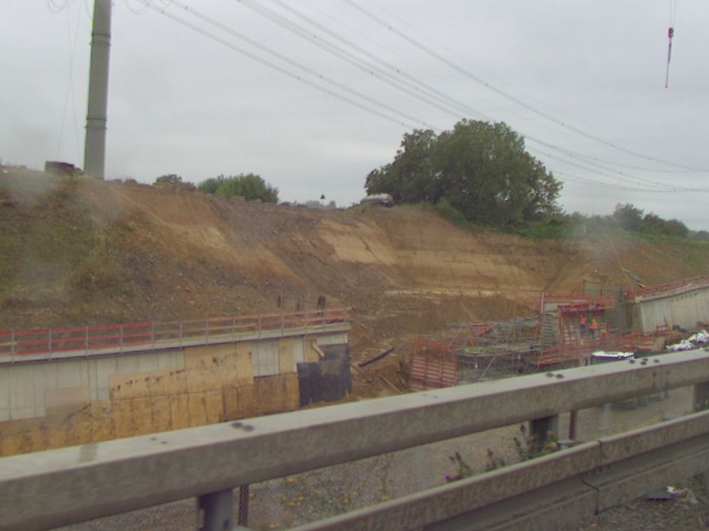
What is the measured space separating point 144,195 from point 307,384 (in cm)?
2804

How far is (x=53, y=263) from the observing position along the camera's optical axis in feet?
157

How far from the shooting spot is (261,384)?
50.3 meters

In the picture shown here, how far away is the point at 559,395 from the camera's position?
60.1m

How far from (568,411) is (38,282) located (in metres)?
33.0

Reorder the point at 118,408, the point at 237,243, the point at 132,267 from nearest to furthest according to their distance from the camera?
the point at 118,408, the point at 132,267, the point at 237,243

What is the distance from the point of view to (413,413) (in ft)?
173

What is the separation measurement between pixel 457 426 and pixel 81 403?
2109 centimetres

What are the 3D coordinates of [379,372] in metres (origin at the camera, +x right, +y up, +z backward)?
(1.73, -7.94, -66.70)

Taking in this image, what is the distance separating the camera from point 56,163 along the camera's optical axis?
6198 cm

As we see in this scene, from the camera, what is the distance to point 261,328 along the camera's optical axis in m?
53.6

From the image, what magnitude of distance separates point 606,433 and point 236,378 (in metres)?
30.3

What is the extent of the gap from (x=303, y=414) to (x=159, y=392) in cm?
979

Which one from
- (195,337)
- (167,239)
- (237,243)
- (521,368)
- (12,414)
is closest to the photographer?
(12,414)

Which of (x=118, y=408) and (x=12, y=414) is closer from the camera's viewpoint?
(x=12, y=414)

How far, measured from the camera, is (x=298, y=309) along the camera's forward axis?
172 feet

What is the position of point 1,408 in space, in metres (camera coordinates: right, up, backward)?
(-16.43, -6.47, -37.87)

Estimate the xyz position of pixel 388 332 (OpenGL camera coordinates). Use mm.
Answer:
(2946, -5863, -78334)

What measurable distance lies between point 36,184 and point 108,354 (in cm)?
1736

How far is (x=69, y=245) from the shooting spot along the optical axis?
50.0 metres

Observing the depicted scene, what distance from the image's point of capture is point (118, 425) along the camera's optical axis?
4248cm

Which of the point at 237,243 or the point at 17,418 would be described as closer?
the point at 17,418

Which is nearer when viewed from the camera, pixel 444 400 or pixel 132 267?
pixel 132 267
